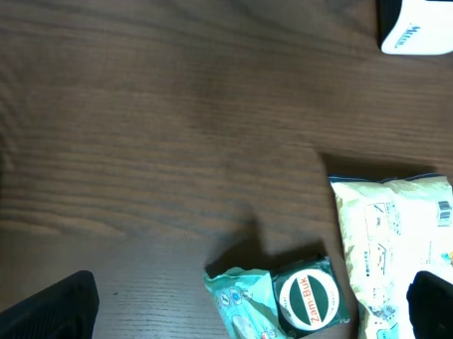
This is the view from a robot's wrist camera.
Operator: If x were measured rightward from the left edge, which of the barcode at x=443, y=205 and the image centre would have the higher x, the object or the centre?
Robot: the object
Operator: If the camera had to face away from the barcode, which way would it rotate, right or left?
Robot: left
